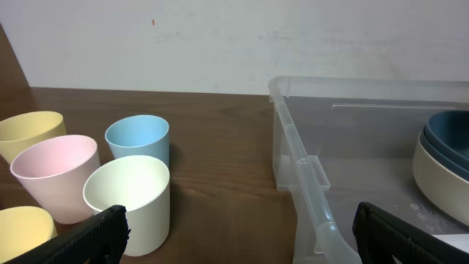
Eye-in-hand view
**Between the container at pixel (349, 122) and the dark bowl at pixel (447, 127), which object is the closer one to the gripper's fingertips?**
The container

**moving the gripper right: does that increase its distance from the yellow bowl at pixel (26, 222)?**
Yes

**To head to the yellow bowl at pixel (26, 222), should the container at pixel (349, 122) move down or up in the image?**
Down

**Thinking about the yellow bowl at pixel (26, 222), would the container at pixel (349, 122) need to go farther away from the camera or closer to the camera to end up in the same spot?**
Closer

